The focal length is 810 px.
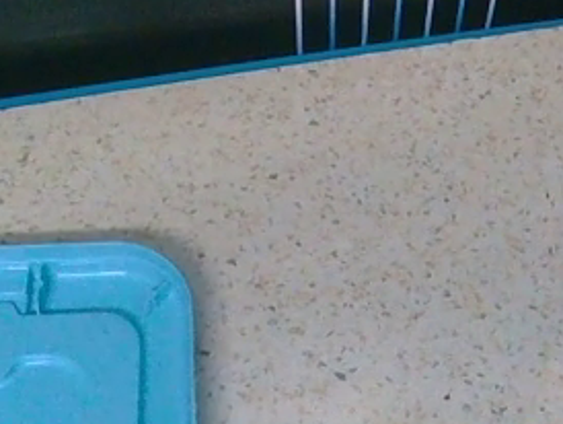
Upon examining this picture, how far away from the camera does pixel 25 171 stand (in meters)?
0.397

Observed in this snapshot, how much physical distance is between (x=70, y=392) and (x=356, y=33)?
0.820 feet

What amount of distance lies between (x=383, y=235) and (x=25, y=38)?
205 mm

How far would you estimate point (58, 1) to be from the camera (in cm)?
40.9

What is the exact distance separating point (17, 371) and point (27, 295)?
1.39 inches

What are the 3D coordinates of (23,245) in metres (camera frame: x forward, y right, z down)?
(0.350, -0.109, 0.015)

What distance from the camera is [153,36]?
1.424 ft

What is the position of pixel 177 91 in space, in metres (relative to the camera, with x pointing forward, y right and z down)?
(0.427, -0.052, -0.061)

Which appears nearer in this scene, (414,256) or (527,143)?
(414,256)

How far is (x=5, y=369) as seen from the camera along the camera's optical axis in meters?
0.327

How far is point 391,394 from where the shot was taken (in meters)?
0.319

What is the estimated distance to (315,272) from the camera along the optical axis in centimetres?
35.7

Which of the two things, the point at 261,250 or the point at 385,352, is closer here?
the point at 385,352

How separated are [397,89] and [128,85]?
0.141m

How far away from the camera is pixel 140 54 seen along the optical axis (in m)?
0.442

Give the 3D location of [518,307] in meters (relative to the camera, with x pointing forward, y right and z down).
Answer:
(0.341, 0.103, 0.041)

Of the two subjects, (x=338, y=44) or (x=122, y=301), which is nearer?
(x=122, y=301)

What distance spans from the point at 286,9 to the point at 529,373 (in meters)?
0.228

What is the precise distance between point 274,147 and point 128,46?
0.326ft

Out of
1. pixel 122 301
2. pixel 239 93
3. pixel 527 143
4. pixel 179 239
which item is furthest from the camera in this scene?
pixel 239 93

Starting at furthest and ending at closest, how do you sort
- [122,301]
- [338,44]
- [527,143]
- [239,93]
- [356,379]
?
[338,44], [239,93], [527,143], [122,301], [356,379]

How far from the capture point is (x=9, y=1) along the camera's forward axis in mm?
404

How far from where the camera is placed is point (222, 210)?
1.242 ft
